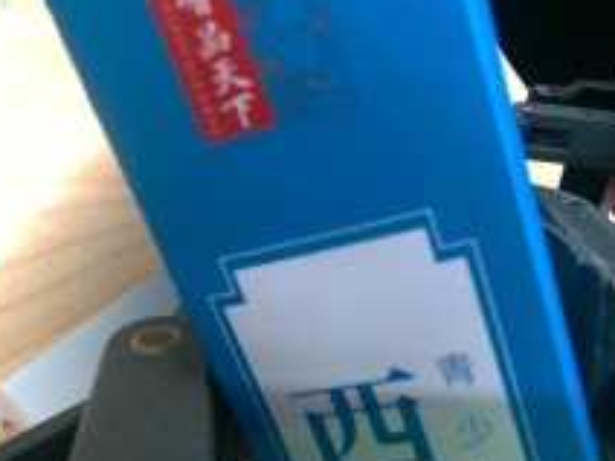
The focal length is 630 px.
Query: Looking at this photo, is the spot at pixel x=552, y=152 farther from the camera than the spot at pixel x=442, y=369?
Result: yes
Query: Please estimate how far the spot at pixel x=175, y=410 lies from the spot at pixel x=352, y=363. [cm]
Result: about 1.9 centimeters
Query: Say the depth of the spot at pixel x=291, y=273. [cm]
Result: about 6.3 centimeters
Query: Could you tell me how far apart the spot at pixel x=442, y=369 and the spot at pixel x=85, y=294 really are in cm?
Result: about 12.3 centimeters
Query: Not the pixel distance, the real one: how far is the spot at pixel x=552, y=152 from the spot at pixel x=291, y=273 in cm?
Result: about 19.4 centimeters
